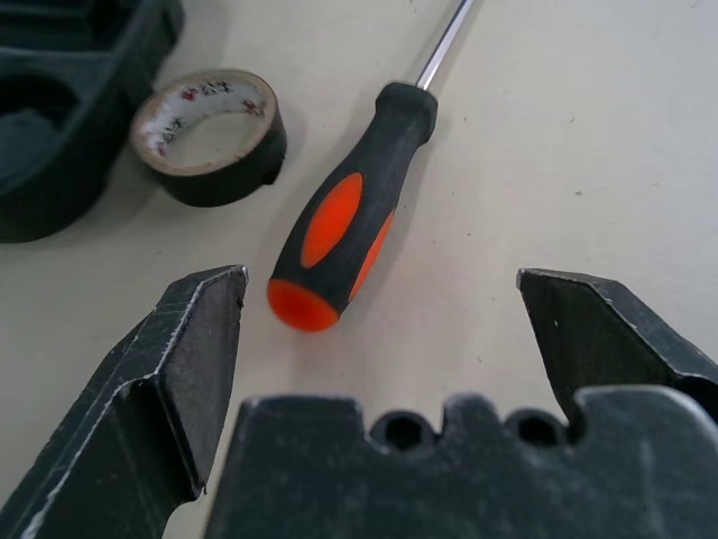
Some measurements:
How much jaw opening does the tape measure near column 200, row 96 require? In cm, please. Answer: 4.9 centimetres.
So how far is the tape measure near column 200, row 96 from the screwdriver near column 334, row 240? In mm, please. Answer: 91 millimetres.
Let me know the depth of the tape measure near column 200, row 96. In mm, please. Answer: 171 millimetres.
